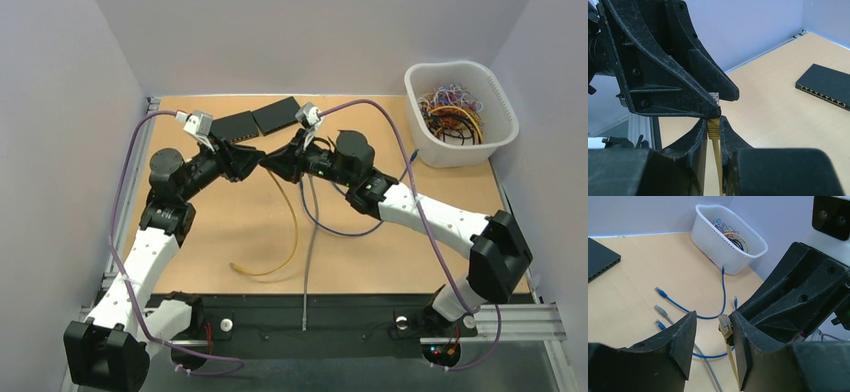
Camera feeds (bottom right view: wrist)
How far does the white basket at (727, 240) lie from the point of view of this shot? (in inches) Approximately 24 inches.
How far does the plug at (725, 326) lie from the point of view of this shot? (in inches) Approximately 6 inches.
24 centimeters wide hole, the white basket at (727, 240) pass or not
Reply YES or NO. NO
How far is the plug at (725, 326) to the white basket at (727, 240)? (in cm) 52 centimeters
